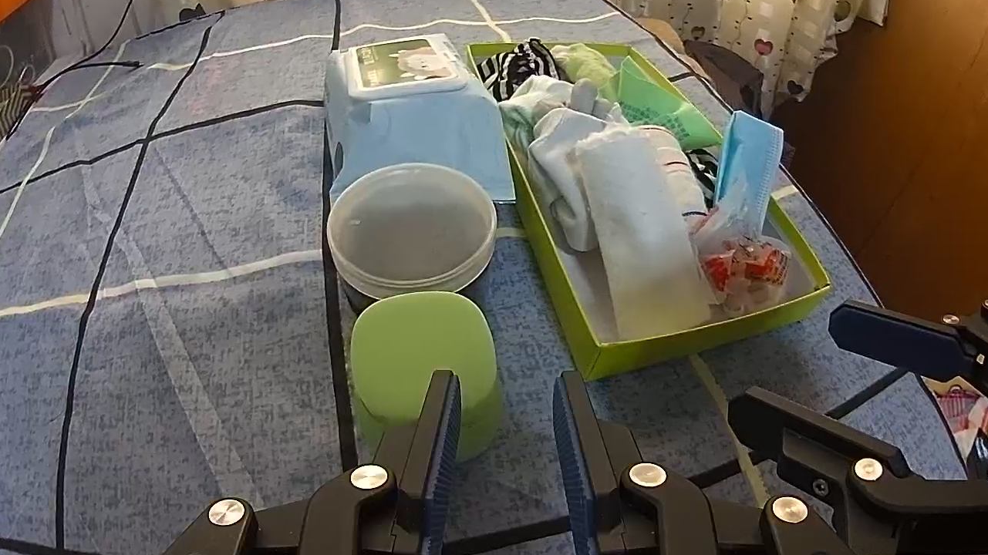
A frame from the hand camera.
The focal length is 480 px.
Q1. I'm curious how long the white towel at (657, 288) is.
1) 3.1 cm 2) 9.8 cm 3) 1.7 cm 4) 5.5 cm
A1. 2)

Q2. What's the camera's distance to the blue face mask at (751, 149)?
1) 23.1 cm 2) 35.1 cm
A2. 1)

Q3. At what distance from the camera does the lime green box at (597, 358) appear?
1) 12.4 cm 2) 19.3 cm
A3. 2)

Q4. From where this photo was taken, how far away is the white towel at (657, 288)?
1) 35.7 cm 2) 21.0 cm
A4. 2)

